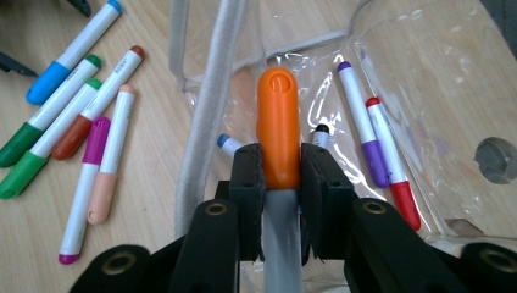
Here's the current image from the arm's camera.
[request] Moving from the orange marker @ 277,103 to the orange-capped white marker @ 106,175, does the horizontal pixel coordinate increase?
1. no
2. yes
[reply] 1
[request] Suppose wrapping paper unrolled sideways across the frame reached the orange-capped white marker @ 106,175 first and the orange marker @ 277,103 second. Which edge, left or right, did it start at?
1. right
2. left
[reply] 2
